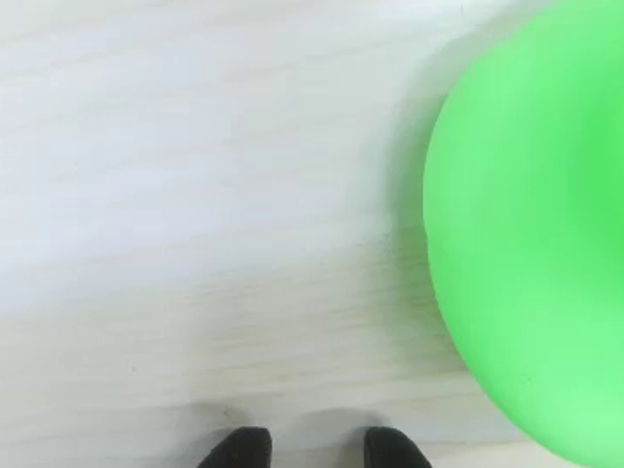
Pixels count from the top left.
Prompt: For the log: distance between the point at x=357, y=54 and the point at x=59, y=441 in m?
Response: Just about 0.085 m.

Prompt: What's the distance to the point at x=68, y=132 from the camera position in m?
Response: That's 0.098 m.

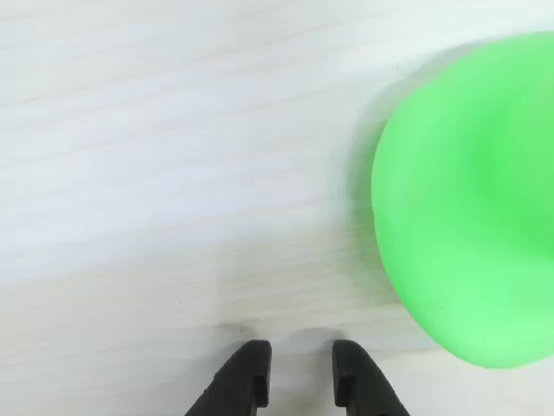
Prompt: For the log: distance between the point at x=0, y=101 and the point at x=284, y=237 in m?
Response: Just about 0.081 m.

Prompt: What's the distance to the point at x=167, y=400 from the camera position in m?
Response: That's 0.106 m.

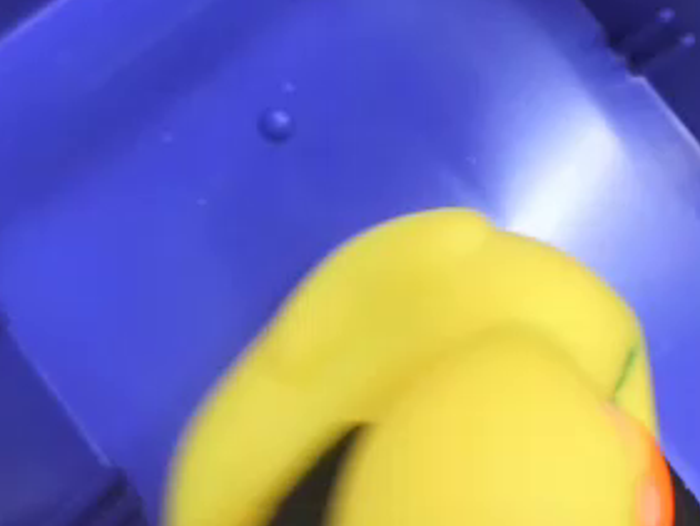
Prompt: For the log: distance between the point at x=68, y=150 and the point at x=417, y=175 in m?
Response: Just about 0.065 m.

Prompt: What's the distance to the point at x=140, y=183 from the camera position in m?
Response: That's 0.164 m.

